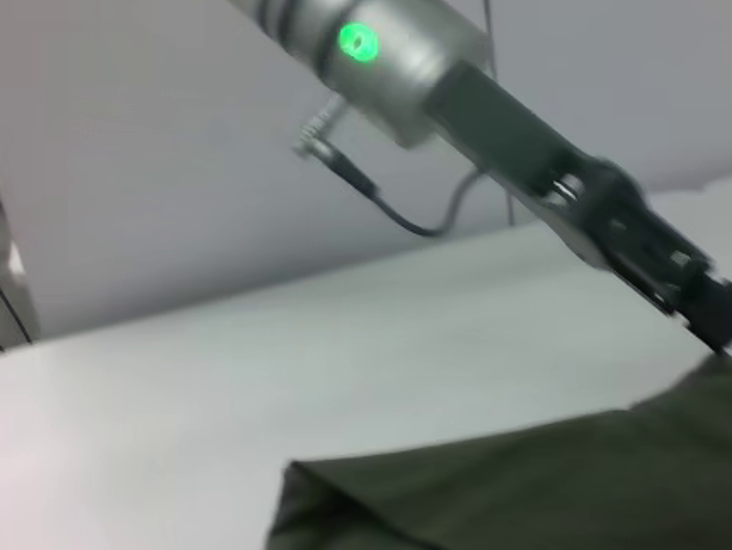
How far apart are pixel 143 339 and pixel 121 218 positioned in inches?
4.13

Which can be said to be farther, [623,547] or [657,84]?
[657,84]

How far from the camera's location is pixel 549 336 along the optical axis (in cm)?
64.4

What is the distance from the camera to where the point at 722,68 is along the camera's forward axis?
2.915 ft

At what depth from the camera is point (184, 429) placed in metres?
0.616

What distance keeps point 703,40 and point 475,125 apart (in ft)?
1.628

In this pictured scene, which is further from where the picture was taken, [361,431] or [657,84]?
[657,84]

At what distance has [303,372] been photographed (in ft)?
2.172

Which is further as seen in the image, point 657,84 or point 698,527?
point 657,84

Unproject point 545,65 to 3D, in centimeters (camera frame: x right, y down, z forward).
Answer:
(14.8, -17.2, 84.6)

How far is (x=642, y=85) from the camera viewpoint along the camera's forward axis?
2.866 feet

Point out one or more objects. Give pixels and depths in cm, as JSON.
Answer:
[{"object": "shirt", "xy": [566, 533], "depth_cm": 44.8}]

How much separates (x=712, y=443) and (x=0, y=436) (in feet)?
1.391

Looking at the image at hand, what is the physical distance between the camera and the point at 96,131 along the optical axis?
0.784m

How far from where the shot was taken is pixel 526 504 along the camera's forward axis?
1.554 ft

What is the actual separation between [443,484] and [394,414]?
0.088 metres

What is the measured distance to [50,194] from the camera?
795 millimetres

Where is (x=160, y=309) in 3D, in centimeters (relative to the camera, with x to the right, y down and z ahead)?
(-16.6, 2.8, 84.3)
